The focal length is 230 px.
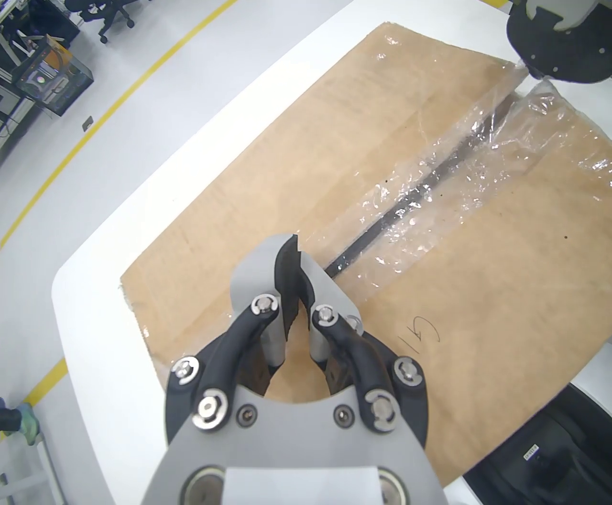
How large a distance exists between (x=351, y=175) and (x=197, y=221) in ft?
0.402

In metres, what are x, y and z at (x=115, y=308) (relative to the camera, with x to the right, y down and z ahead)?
(-0.334, 0.097, 0.403)

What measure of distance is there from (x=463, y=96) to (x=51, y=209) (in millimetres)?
2426

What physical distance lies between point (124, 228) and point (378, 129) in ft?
1.614

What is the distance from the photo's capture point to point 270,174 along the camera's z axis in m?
0.170

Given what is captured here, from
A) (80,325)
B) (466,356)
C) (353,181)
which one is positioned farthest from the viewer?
(80,325)

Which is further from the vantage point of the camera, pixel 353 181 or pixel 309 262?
pixel 353 181

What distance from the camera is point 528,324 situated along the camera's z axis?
10.8 cm

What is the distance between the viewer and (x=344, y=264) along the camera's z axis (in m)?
0.137

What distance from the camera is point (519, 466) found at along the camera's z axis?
0.455 m

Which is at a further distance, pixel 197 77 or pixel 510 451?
pixel 197 77

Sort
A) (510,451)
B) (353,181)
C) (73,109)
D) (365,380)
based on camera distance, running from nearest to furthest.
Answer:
(365,380) → (353,181) → (510,451) → (73,109)

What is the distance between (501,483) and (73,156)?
281.5 cm

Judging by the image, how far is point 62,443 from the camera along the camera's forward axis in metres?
1.119

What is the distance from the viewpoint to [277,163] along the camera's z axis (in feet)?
0.560

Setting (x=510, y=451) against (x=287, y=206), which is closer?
(x=287, y=206)

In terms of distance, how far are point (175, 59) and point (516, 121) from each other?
2.180 m

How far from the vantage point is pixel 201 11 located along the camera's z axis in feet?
5.219

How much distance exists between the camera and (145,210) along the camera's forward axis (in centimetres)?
43.1

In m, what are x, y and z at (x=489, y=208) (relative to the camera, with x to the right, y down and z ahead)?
(0.106, -0.026, 0.122)

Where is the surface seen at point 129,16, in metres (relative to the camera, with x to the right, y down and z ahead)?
(-1.588, -2.241, 1.896)

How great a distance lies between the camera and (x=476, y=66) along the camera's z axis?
0.135 m

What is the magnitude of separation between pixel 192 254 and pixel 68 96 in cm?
286.9
